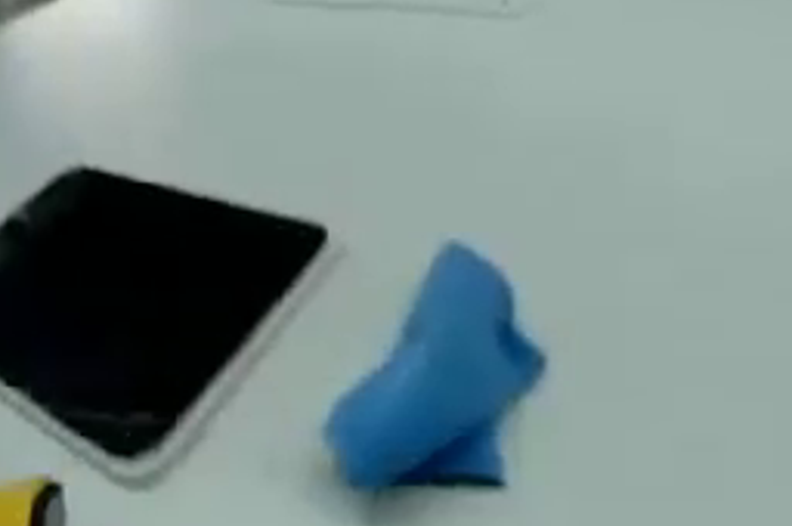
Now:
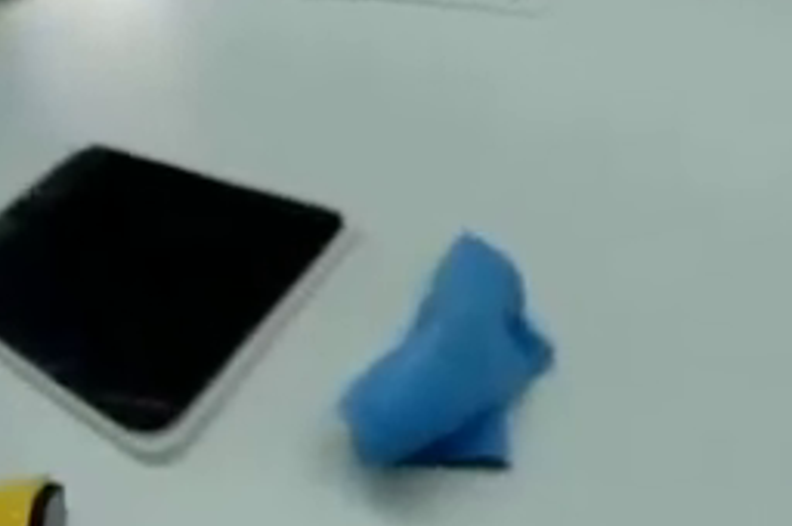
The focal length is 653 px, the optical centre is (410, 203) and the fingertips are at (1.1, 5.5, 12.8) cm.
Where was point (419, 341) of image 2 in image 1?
[407, 357]
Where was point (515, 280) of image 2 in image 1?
[504, 288]
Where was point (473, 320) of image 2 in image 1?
[461, 332]
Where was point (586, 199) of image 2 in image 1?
[576, 200]
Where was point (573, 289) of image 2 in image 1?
[564, 294]
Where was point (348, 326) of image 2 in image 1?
[334, 343]
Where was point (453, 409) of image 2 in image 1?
[443, 425]
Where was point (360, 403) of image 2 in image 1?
[347, 423]
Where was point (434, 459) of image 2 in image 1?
[425, 478]
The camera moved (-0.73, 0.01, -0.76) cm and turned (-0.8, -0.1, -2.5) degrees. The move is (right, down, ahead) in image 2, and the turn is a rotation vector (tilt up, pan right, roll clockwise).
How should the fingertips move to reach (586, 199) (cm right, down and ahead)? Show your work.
Same point in image 1: (576, 200)
Lens distortion: small
With the camera's turn undone = (576, 200) rotated by (0.8, 0.1, 2.5) degrees = (577, 198)
Disparity in x = 577 - 586 = -9 px, too small to triangulate
Depth ~ 34.9 cm
Right of the camera ~ 9.7 cm
Down from the camera ~ -0.2 cm
Offset = (right, down, depth) - fingertips = (9.7, -0.2, 34.9) - (1.1, 5.5, 12.8) = (8.6, -5.7, 22.1) cm
Is that point where the fingertips would close? no
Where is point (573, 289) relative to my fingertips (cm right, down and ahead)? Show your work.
Same point in image 1: (564, 294)
Lens distortion: too large to triangulate
Depth ~ 29.6 cm
Right of the camera ~ 7.6 cm
Down from the camera ~ 4.0 cm
Offset = (right, down, depth) - fingertips = (7.6, 4.0, 29.6) - (1.1, 5.5, 12.8) = (6.5, -1.5, 16.8) cm
Is that point where the fingertips would close? no
